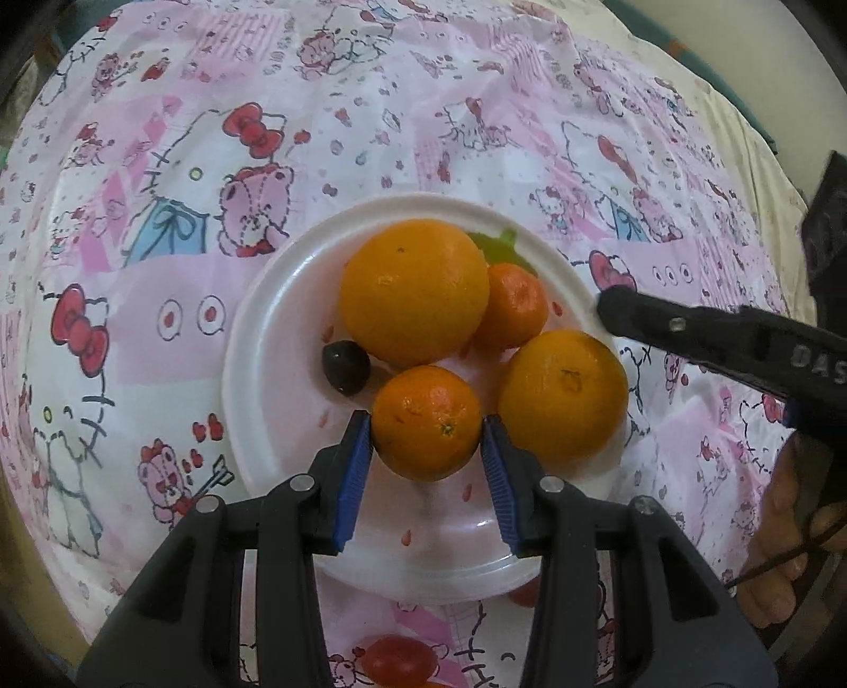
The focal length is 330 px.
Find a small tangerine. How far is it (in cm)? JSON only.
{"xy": [516, 307], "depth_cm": 14.4}
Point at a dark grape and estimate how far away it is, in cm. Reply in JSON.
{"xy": [344, 367], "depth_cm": 13.3}
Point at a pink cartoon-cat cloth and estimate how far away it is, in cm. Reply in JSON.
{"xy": [212, 159], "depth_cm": 14.0}
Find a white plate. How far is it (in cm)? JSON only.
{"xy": [264, 339], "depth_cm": 12.4}
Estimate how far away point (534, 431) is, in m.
0.126
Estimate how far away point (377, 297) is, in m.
0.118
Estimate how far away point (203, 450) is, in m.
0.110
